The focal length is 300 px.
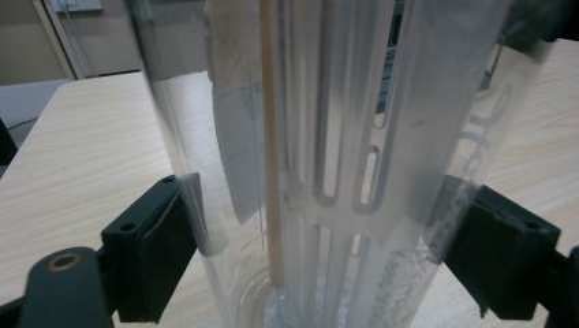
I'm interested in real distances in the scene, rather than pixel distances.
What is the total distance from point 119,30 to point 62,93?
1248mm

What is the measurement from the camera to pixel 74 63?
1.36m

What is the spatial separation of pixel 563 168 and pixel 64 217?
0.37 metres

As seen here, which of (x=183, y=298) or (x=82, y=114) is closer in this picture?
(x=183, y=298)

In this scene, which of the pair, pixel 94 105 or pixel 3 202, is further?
pixel 94 105

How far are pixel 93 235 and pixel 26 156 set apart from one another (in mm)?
140

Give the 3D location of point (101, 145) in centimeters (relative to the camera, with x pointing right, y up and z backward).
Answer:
(-17.1, 1.7, -26.9)

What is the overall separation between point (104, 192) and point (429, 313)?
0.22 m

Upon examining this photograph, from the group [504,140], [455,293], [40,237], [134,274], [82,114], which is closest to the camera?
[134,274]

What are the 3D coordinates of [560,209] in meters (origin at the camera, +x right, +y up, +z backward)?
(0.179, -0.030, -0.194)

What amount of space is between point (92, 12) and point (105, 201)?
149.5 centimetres

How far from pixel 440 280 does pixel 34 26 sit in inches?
67.22

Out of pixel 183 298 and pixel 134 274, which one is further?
pixel 183 298

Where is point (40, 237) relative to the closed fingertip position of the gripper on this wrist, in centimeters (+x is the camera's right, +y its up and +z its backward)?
(-16.4, -3.8, -6.8)

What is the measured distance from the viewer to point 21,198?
21.0cm

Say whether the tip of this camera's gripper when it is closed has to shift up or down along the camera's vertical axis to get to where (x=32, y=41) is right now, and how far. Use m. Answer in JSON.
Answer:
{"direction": "up", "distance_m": 0.534}

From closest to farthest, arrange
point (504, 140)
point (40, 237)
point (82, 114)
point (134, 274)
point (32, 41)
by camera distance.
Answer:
point (134, 274) → point (40, 237) → point (504, 140) → point (82, 114) → point (32, 41)

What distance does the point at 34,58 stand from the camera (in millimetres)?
1299

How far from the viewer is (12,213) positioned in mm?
198

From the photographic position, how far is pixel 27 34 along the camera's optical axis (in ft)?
4.08

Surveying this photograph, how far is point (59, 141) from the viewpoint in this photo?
0.906 feet

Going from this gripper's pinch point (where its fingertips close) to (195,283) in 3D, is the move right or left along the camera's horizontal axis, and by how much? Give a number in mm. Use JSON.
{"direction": "left", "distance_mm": 59}

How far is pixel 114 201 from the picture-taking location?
0.676 feet

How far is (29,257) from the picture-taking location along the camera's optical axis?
16.9 centimetres

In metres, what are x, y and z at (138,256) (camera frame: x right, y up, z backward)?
(-0.033, -0.020, -0.065)

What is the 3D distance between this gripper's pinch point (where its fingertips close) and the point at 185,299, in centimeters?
9.3

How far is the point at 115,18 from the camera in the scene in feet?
4.42
